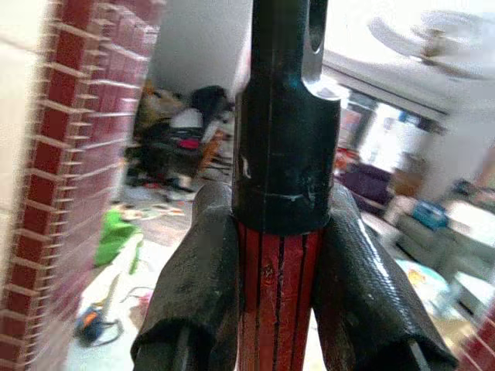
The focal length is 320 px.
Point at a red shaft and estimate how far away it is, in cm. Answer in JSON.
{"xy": [277, 264], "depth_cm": 7.0}
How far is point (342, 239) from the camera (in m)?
0.065
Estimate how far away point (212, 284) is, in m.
0.057
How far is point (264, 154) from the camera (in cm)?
6.3
